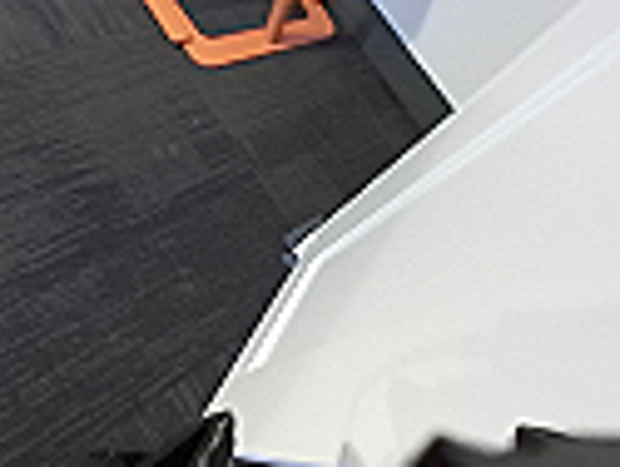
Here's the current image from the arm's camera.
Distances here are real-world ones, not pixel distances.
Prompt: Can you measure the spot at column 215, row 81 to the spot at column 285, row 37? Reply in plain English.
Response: The distance is about 23.0 cm.

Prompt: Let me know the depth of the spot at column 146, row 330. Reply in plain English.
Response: The depth is 67.9 cm.

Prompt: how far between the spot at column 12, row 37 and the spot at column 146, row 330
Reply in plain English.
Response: approx 55.2 cm

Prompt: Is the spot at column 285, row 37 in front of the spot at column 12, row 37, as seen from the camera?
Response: no

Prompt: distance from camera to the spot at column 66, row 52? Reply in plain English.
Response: It's 77.5 cm away.

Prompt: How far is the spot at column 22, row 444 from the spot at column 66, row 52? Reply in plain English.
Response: I'd say 64.2 cm.

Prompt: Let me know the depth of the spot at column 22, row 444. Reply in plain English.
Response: About 56.4 cm.

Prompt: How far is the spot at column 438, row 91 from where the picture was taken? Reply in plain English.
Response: The spot at column 438, row 91 sits about 106.2 cm away.

